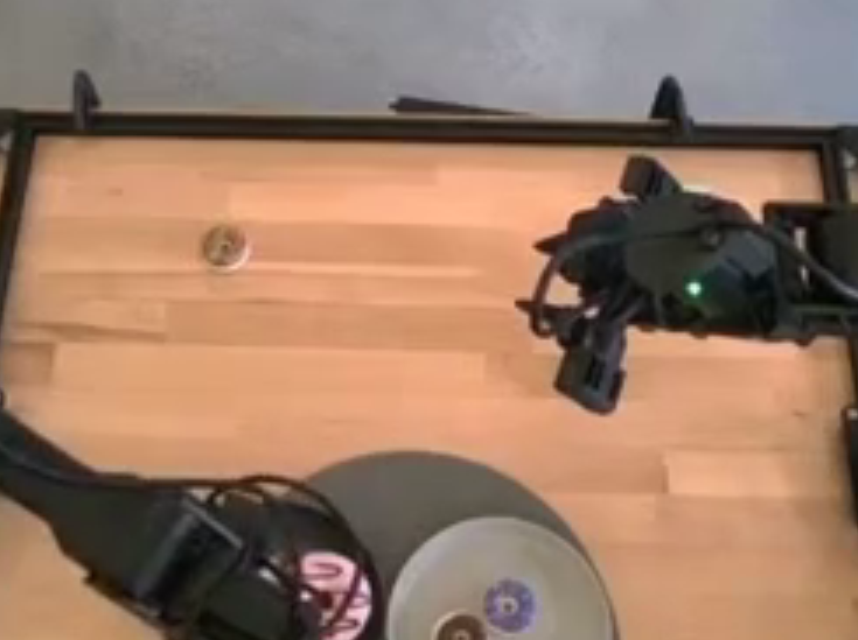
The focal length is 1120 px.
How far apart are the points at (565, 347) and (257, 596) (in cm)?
26.4
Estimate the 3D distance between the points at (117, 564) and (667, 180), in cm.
45.3
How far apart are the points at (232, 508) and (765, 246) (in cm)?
43.8
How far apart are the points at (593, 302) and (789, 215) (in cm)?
13.2
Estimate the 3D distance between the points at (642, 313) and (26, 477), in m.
0.41
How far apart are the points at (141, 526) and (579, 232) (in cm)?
33.5
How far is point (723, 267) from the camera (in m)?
0.65
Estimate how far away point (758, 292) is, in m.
0.67
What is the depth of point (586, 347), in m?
0.76
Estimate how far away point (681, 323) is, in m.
0.74
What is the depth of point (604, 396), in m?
0.77
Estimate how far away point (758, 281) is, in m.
0.67
